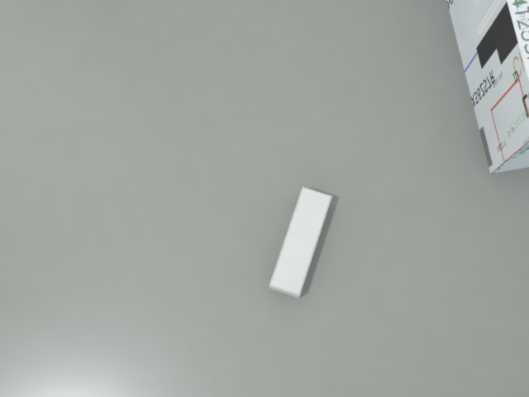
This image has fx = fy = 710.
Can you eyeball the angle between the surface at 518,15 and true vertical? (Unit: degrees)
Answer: 89°
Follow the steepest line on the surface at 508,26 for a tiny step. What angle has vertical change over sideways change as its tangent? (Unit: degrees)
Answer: 90°
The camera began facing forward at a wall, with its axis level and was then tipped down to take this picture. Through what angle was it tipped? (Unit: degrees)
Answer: 77°
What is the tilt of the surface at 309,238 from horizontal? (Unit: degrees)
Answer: 0°
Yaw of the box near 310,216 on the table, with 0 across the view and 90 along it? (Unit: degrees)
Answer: 71°
